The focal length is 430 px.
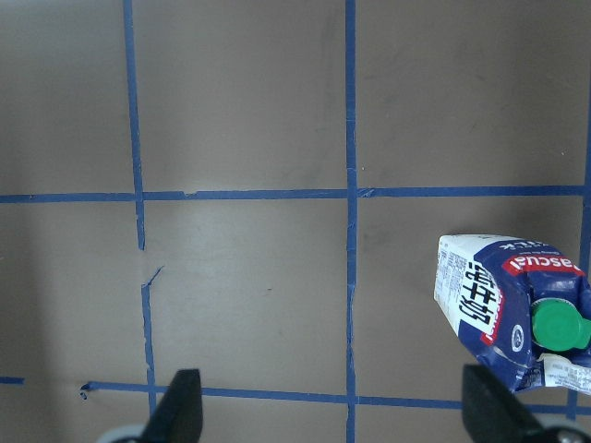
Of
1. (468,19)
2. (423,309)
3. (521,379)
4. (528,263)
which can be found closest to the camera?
(521,379)

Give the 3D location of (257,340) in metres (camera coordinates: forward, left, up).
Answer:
(0.504, 0.047, -0.139)

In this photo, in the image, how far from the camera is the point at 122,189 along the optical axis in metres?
0.50

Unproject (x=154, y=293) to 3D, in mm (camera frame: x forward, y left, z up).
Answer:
(513, 171, -86)

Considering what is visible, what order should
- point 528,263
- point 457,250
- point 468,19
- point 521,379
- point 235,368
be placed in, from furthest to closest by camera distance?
point 235,368, point 468,19, point 457,250, point 528,263, point 521,379

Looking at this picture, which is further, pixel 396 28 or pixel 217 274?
pixel 217 274

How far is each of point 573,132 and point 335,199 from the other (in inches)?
9.71

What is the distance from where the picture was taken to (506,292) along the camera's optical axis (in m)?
0.30

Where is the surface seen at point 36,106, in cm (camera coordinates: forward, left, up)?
(50.1, 30.6, 13.5)

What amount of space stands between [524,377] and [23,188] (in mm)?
554

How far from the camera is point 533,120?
0.43m

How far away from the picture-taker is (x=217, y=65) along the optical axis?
0.47m

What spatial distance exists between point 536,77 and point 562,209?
0.446 ft

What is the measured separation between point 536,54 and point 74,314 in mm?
595

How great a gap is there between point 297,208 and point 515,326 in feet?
0.83

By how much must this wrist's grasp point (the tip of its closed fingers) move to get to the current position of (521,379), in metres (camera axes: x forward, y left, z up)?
(0.109, -0.129, -0.042)

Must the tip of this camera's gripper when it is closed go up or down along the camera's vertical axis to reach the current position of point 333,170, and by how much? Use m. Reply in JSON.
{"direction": "up", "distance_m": 0.113}

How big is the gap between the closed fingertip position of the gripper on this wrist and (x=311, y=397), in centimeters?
37.6

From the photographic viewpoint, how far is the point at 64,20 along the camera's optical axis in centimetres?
48.2

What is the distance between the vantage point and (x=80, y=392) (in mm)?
547

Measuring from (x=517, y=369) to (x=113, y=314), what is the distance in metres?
0.45

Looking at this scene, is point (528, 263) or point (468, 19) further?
point (468, 19)

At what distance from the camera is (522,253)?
304mm

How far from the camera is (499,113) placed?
1.423ft

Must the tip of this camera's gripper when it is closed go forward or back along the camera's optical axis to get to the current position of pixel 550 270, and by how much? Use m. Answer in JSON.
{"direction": "forward", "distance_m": 0.126}

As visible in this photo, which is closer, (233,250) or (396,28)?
(396,28)

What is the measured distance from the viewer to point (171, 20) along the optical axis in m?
0.47
